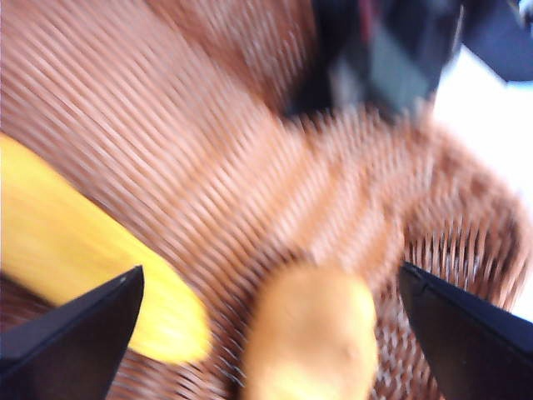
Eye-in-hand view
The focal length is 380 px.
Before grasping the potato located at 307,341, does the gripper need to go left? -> no
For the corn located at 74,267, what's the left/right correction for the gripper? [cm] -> 7 cm to the left
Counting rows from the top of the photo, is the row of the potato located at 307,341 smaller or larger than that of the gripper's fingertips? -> larger
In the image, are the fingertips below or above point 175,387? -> above
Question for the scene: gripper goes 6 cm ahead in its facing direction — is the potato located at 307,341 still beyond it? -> no
